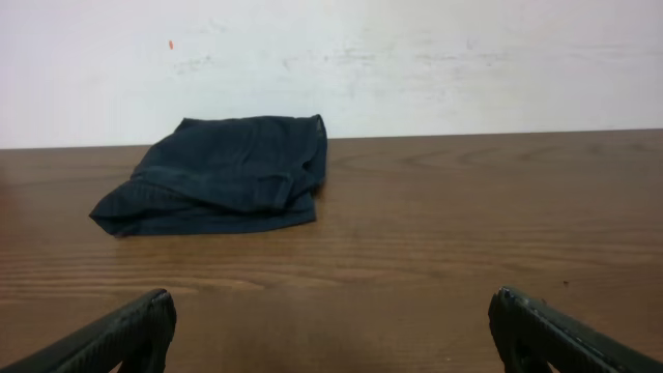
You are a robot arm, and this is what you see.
Can you measure pixel (460, 125) to pixel (311, 240), in inches? No need to be exact.
=> ~16 in
Tell me the distance from the viewpoint to pixel (534, 179). I need it in inches. No need to be exact.
=> ~19 in
From the viewpoint of this shot, is pixel (192, 254) under 6.8 in away?
=> No
Judge whether pixel (196, 128) lies more than 40 in away from the camera.
=> No
How far are pixel (192, 254) and pixel (638, 82) from each other, in inches? No need to be exact.
=> ~31 in
